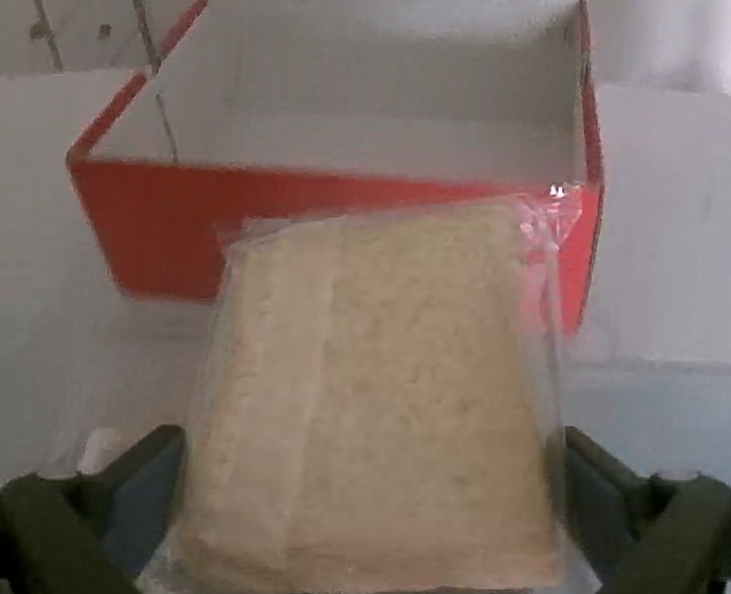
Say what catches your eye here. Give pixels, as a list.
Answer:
- open red box (338, 199)

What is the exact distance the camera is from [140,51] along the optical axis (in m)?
1.337

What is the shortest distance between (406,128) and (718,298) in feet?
0.855

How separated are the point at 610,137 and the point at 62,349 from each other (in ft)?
1.325

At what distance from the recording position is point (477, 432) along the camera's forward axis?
0.131 metres

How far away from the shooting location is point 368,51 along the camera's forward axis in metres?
0.527

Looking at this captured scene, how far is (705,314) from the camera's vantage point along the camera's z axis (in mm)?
405

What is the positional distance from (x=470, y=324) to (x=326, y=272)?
33 mm

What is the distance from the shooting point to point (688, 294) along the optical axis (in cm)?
41.7

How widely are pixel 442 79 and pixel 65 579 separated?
507mm

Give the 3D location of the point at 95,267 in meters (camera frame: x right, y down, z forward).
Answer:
(-0.180, -0.019, 0.483)

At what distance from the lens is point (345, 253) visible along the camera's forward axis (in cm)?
16.2

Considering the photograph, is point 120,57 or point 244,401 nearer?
point 244,401

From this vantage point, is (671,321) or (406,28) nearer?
(671,321)

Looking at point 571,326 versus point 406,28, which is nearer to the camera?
point 571,326

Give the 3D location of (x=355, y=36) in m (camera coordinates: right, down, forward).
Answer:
(-0.007, -0.186, 0.520)

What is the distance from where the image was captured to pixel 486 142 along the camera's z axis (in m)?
0.533

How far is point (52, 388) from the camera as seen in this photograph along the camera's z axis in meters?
0.415
